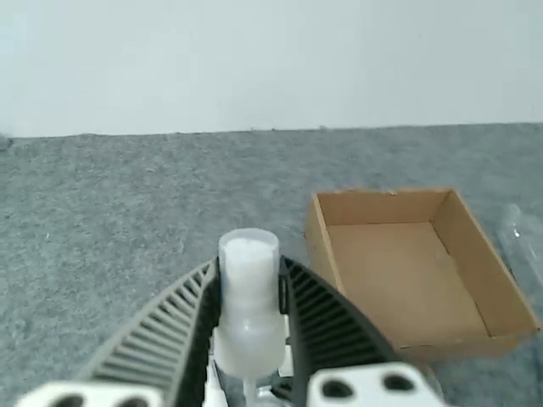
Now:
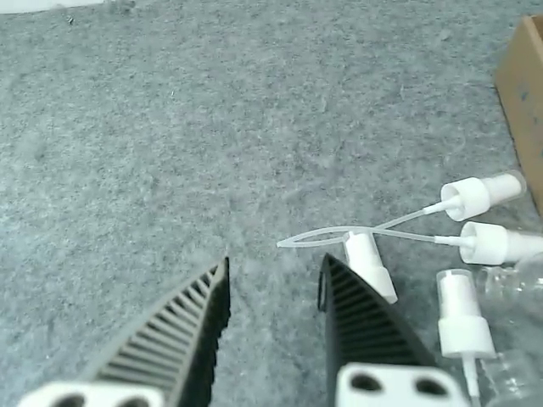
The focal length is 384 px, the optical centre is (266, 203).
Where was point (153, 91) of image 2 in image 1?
[29, 231]
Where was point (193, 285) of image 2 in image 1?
on the gripper
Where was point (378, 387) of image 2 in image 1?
on the gripper
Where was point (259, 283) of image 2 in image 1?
hidden
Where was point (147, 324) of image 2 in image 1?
on the gripper
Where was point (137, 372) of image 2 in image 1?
on the gripper
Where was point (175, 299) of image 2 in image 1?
on the gripper
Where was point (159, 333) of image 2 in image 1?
on the gripper
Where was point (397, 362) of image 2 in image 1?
on the gripper
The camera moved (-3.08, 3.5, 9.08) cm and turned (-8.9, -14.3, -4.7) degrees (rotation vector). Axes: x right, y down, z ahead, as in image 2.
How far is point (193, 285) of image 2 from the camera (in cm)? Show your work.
Match in image 1: it moves with the camera, so can't triangulate
Depth: about 11.1 cm
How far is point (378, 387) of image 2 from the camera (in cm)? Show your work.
Match in image 1: it moves with the camera, so can't triangulate
Depth: about 7.4 cm
